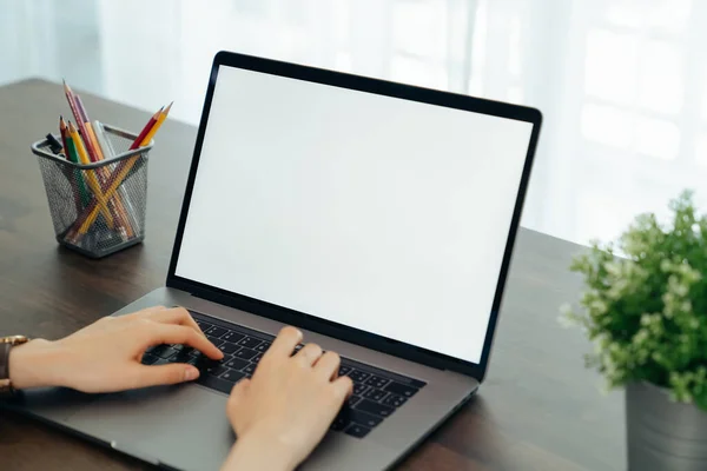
Which lies at a shorter distance from the camera: the laptop keyboard located at (251, 351) or the red pencil located at (80, 120)?
Answer: laptop keyboard
Measure how far the red pencil located at (80, 120) and the green pencil located at (78, 172) are from each other. Give it in meters. Number only.
Answer: 0.07
i need the depth for the green pencil located at (78, 172)
Give it in meters. Number only.
Answer: 1.45
